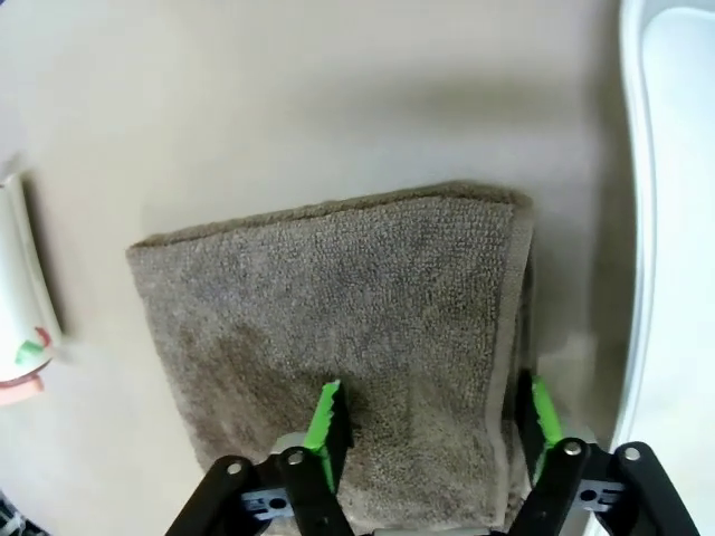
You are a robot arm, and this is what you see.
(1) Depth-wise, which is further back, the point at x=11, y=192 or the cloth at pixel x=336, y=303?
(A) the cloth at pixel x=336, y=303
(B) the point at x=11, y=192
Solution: (B)
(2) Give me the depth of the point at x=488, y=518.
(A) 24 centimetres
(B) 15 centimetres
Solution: (B)
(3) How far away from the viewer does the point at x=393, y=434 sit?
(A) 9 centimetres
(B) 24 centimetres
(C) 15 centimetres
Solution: (C)
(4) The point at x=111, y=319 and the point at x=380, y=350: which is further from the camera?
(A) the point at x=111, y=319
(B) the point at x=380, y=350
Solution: (A)
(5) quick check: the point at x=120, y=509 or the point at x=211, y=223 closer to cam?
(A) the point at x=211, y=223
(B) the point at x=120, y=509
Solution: (A)
